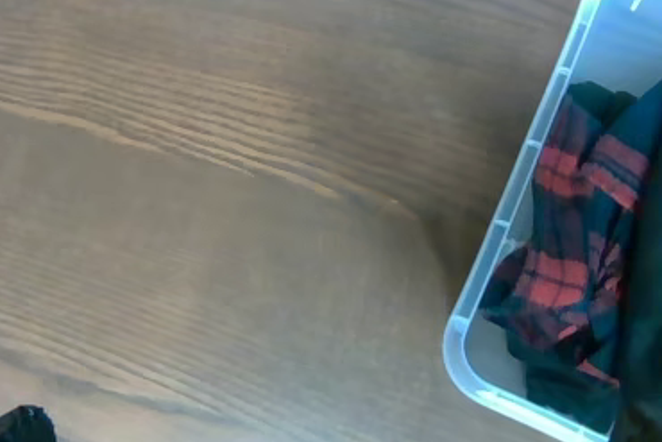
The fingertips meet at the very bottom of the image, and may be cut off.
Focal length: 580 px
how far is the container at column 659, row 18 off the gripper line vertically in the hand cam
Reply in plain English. From the hand camera's perspective, the container is offset from the gripper centerline by 31 mm up.
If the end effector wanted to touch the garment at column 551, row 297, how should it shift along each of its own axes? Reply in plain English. The hand-frame displacement from the fingertips to the garment at column 551, row 297 is 121 mm to the right, 92 mm down and 183 mm forward.
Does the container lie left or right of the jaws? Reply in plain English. In the photo, the container is found to the right of the gripper.
